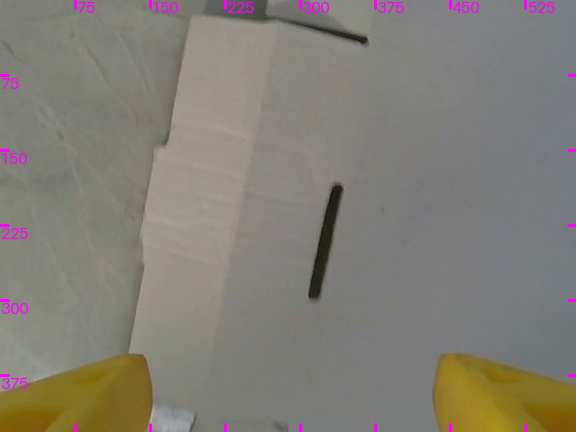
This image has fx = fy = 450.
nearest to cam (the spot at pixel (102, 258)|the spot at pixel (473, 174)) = the spot at pixel (102, 258)
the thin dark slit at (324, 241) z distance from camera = 17.8 centimetres
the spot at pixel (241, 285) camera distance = 16.9 centimetres
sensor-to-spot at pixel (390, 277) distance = 19.2 centimetres
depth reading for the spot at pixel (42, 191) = 14.0 centimetres
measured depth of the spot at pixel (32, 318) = 14.6 centimetres
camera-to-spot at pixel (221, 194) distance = 16.0 centimetres
